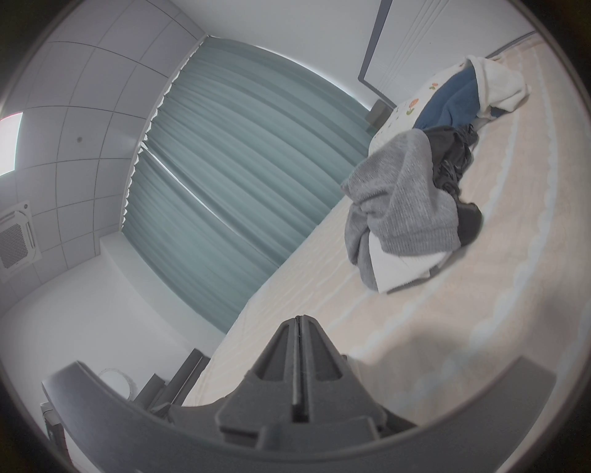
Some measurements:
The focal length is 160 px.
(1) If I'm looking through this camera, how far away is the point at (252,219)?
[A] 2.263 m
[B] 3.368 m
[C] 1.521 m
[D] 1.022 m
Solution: C
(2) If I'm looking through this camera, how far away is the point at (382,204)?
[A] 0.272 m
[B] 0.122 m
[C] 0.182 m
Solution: C
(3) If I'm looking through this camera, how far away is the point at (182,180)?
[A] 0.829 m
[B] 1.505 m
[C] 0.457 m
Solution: B
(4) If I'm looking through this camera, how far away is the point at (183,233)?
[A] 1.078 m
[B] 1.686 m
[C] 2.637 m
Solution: B
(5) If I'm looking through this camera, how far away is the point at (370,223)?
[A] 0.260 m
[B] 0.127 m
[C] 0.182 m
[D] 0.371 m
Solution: C
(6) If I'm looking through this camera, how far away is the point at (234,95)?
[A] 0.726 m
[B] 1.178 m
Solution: B
